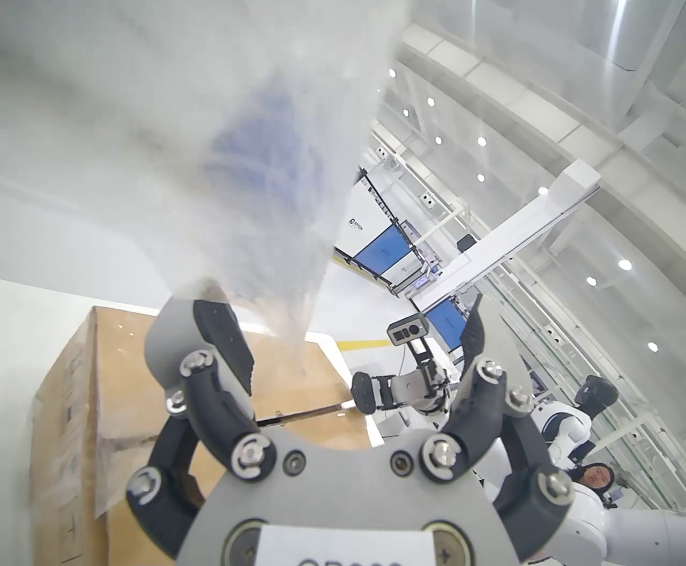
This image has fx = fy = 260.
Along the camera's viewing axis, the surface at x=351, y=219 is 141.9 inches out.
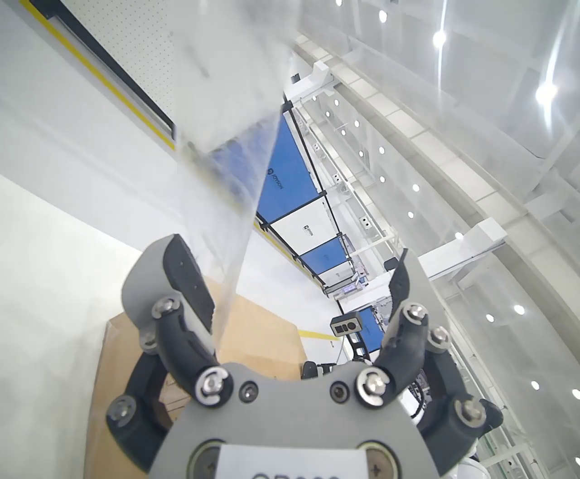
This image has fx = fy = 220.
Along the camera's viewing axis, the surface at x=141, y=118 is 65.0 inches out.
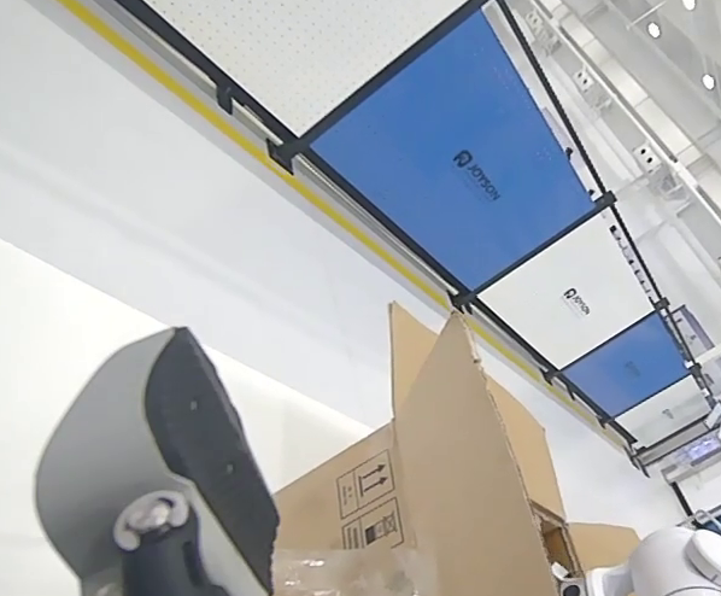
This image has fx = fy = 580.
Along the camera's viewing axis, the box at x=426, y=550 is 12.7 inches out.
